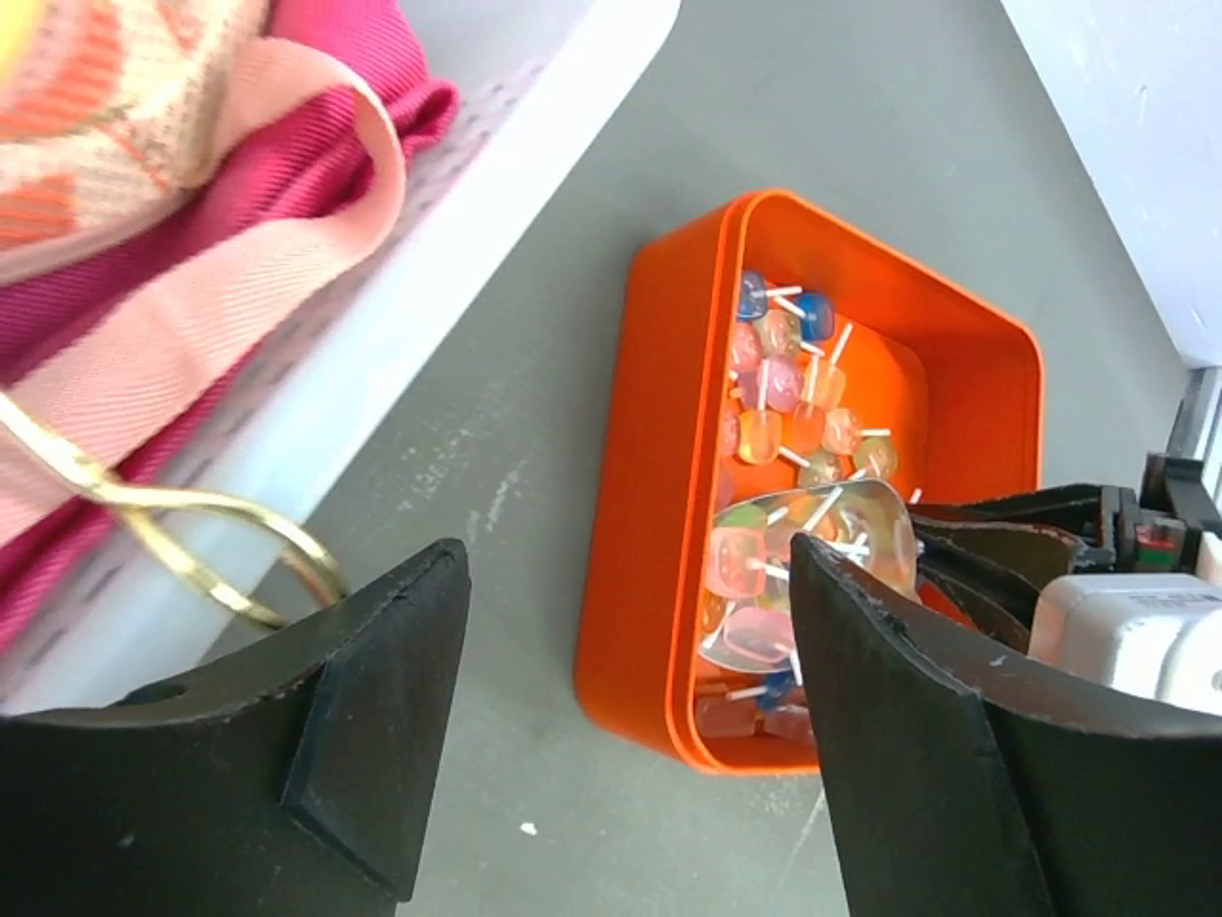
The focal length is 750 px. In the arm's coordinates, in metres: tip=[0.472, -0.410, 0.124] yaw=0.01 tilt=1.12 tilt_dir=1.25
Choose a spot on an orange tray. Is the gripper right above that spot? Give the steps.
Orange tray: pixel (944, 371)
Going straight down, the gripper lands at: (453, 562)
Error right in the picture ≈ 0.243 m
Error up in the picture ≈ 0.094 m
Picture right, in the arm's axes = (cos(yaw), sin(yaw)) = (cos(0.01), sin(0.01)) = (1.000, 0.010)
Picture up, in the arm's axes = (-sin(yaw), cos(yaw)) = (-0.010, 1.000)
Move = error right × picture right + error up × picture up = 0.243 × (1.000, 0.010) + 0.094 × (-0.010, 1.000) = (0.242, 0.096) m
New position = tip + move = (0.472, -0.410) + (0.242, 0.096) = (0.714, -0.314) m
Distance to move = √(0.242² + 0.096²) = 0.260 m
Lined up (within 0.02 m)? 0.260 ≥ 0.02, so no
